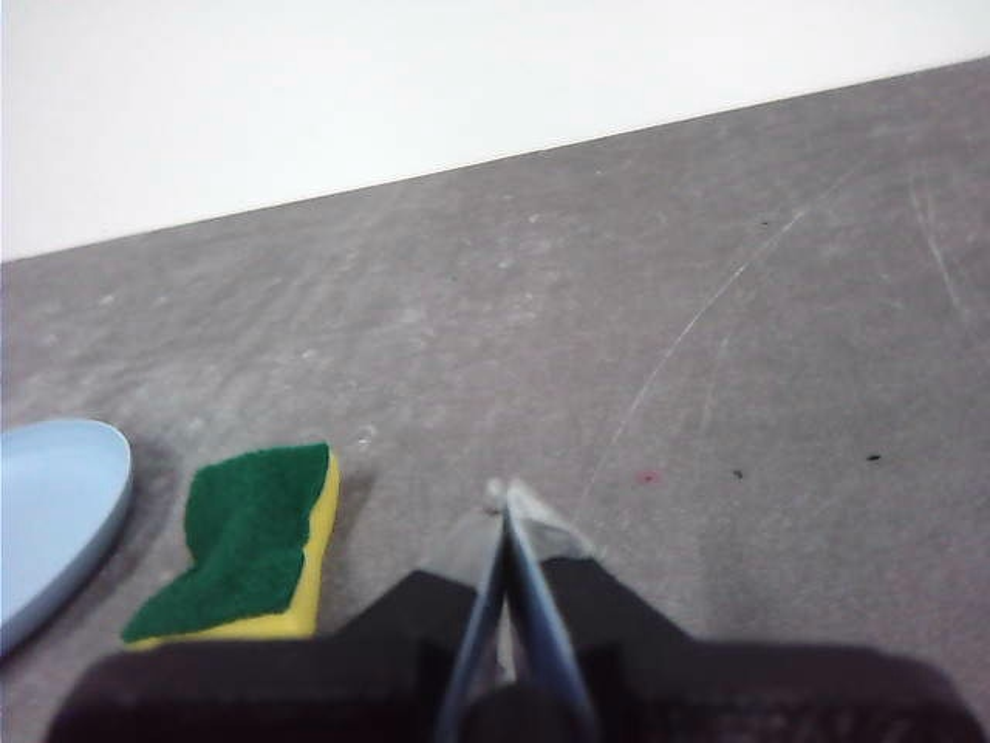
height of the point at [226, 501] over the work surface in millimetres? approximately 35 mm
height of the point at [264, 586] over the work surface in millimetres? approximately 36 mm
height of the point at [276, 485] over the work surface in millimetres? approximately 33 mm
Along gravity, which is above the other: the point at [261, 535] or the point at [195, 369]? the point at [261, 535]
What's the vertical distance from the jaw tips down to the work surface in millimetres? approximately 123 mm
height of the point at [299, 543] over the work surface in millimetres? approximately 26 mm
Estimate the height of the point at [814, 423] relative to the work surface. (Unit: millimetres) approximately 0 mm
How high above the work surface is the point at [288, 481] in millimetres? approximately 32 mm
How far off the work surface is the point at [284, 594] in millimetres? approximately 35 mm
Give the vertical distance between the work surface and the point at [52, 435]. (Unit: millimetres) approximately 21 mm
